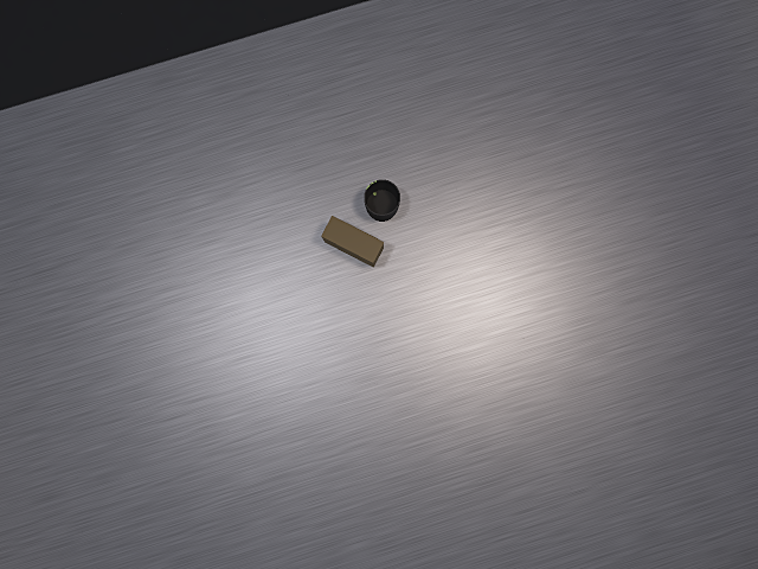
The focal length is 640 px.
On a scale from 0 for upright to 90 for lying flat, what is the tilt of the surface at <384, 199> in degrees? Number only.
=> 90
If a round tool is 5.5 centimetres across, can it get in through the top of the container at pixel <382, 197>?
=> no
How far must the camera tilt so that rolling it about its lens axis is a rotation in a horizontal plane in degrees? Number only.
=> 4
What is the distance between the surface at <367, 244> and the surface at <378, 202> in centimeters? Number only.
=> 6.7
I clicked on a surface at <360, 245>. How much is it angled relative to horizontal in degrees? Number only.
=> 0
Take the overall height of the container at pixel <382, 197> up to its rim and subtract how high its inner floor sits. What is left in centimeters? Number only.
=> 3.9
